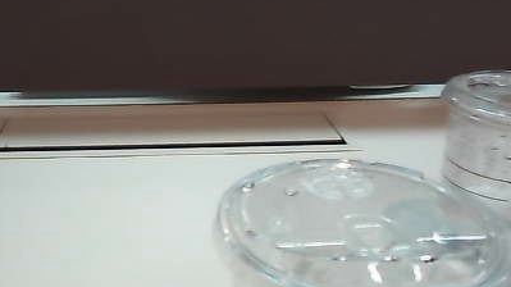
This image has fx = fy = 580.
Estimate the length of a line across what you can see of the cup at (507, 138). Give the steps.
Actual size ≈ 10.6 cm
Edges: (507, 71), (507, 223)
Size in the image = 223 - 71 = 152 px
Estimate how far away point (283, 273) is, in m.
0.170
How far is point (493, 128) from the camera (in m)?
0.360
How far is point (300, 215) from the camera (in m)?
0.193
